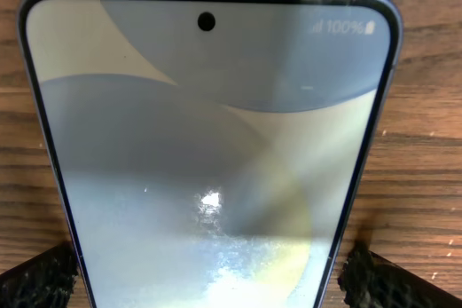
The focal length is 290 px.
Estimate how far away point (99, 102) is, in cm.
6.8
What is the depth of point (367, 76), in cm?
6.5
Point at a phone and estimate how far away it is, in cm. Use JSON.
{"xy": [208, 98], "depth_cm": 6.6}
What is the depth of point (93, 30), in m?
0.061
